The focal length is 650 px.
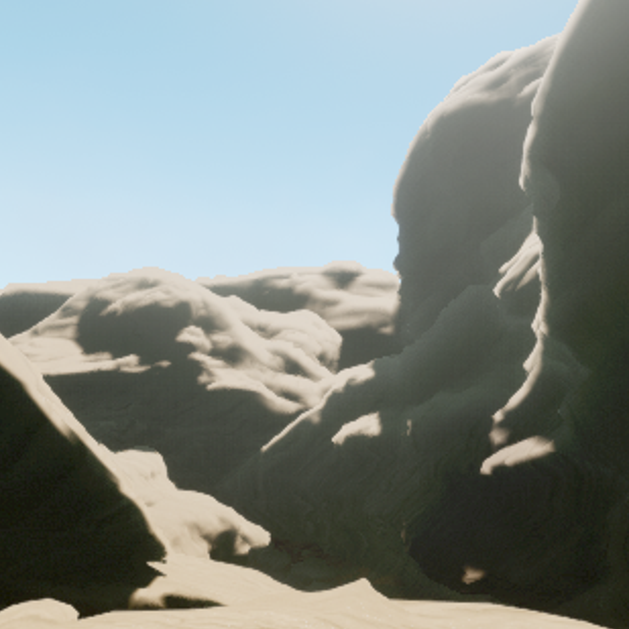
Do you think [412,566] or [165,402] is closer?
[412,566]

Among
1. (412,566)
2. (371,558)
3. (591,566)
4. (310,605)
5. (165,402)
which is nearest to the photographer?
(310,605)

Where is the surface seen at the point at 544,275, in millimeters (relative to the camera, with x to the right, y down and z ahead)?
(11563, -1729, 33863)

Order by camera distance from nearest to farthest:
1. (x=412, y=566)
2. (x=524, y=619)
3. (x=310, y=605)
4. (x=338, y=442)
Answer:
(x=310, y=605) < (x=524, y=619) < (x=412, y=566) < (x=338, y=442)

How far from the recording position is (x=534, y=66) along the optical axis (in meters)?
77.2

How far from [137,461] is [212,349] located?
18.8 metres

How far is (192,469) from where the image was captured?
225ft

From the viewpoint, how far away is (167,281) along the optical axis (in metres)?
67.2

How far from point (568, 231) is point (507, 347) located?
19089 millimetres

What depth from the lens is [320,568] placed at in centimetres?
5300

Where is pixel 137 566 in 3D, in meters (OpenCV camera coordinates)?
(-4.30, 6.15, 15.01)

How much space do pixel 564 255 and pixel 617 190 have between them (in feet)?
12.5

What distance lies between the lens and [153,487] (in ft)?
157

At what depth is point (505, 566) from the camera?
104ft

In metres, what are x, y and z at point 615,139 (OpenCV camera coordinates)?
(12.13, -6.87, 27.83)

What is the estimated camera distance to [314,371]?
260ft

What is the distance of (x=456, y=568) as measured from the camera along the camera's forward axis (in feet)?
112

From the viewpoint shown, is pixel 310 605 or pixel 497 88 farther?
pixel 497 88

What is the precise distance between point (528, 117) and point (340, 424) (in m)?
38.2

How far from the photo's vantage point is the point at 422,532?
39172 mm

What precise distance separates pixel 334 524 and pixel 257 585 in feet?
120

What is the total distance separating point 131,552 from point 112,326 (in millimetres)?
49095
